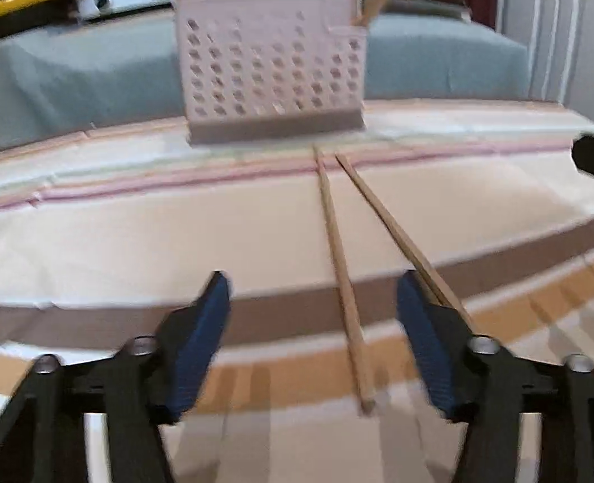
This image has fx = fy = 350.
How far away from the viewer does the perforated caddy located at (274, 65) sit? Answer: 28.4 centimetres
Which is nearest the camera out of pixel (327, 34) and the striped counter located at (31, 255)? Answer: the striped counter located at (31, 255)
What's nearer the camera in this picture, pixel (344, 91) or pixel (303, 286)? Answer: pixel (303, 286)
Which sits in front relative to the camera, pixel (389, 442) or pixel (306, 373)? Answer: pixel (389, 442)
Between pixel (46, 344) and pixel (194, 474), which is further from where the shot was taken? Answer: pixel (46, 344)
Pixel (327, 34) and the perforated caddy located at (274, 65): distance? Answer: 5.7 centimetres
